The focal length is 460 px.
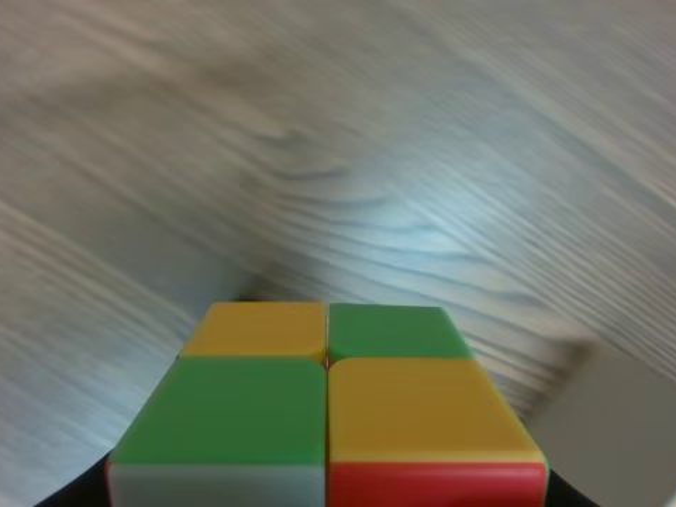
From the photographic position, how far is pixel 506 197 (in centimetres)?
27.4

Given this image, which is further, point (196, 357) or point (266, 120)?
point (266, 120)

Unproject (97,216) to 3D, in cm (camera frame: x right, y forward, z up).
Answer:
(-13.8, 25.9, 2.1)

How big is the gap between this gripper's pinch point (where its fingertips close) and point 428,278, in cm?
19.2

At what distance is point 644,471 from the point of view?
0.208 metres

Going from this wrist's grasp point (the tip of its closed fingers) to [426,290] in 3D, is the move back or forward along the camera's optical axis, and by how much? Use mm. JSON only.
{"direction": "forward", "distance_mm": 183}

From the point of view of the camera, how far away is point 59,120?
25.1cm

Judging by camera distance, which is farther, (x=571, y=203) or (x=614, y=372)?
(x=571, y=203)

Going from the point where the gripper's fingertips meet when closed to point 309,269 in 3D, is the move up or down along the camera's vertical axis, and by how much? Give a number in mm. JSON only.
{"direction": "up", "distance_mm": 24}

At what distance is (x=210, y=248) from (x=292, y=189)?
5.9 centimetres

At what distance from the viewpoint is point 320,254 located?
27.1 centimetres

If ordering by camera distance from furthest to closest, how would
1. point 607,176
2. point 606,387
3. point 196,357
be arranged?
1. point 607,176
2. point 606,387
3. point 196,357

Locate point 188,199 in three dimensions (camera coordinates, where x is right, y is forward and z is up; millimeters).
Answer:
(-86, 261, 31)

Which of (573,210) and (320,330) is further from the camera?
(573,210)

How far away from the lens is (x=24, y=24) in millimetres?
243

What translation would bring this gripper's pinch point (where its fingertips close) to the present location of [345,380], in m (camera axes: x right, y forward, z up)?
(0.003, -0.028, 0.015)

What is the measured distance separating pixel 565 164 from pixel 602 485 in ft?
0.571

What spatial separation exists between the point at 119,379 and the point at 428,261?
20.0 centimetres

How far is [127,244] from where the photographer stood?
0.262 m

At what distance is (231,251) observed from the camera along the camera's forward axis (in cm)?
26.7

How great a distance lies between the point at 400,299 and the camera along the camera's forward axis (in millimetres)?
278

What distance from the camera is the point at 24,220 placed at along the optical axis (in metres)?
0.256

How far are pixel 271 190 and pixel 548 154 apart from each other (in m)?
0.165

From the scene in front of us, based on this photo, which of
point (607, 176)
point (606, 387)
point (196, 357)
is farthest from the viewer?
point (607, 176)

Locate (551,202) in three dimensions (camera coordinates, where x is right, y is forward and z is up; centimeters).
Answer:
(12.8, 27.6, 3.1)

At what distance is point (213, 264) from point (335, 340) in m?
0.202

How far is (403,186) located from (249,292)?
0.110m
